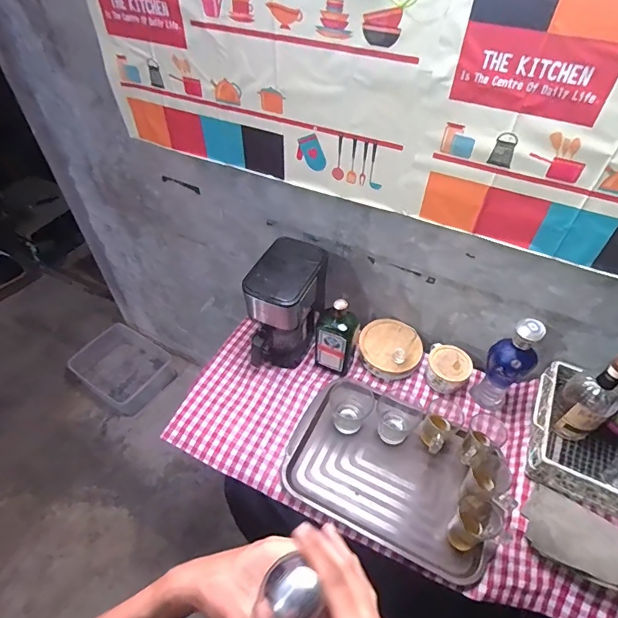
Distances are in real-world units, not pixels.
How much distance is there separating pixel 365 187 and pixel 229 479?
2.220ft

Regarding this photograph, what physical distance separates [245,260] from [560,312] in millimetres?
758

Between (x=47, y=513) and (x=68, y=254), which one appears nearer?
(x=47, y=513)

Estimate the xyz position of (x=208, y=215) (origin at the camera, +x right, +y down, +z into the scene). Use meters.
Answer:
(-0.270, -0.251, 1.112)

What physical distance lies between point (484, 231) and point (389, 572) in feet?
3.634

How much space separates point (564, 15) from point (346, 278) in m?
0.636

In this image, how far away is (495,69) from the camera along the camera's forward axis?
0.609m

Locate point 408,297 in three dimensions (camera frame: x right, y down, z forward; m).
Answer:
(0.241, -0.027, 1.004)

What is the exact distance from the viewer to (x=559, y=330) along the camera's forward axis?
0.839m

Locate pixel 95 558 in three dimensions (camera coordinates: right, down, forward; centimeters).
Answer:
(-67.9, 79.4, 131.8)

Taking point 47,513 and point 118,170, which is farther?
point 47,513

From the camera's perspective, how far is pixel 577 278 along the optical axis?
2.528ft

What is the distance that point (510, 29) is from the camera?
572 millimetres

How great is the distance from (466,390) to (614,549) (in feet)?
1.243

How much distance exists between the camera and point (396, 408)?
0.887 metres

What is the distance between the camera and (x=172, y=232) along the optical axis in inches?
48.83

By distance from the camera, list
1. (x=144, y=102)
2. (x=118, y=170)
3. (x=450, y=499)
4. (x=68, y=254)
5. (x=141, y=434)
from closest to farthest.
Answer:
1. (x=450, y=499)
2. (x=144, y=102)
3. (x=118, y=170)
4. (x=141, y=434)
5. (x=68, y=254)

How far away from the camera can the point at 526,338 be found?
0.793 meters

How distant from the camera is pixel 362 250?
0.944 m

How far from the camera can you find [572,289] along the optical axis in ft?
2.584

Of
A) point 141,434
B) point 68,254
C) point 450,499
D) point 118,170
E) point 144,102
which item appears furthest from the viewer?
point 68,254

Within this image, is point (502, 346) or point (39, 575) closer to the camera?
point (502, 346)

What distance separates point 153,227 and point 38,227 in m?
1.654
